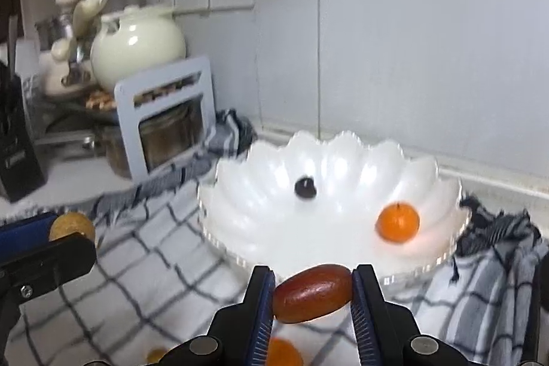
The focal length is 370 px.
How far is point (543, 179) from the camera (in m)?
0.41
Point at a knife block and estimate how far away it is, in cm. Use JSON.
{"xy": [2, 144], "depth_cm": 44.0}
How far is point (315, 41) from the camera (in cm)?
48.8
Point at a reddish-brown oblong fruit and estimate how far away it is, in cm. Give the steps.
Position in the image: (322, 289)
Endpoints: (304, 270), (319, 316)
Apparent size = √((319 − 304)² + (316 − 270)²) = 48 px
Physical size ≈ 1.6 cm
Distance from the camera = focal length × physical size ÷ apparent size = 370 × 1.6 ÷ 48 = 12.3 cm
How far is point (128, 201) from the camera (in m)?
0.45
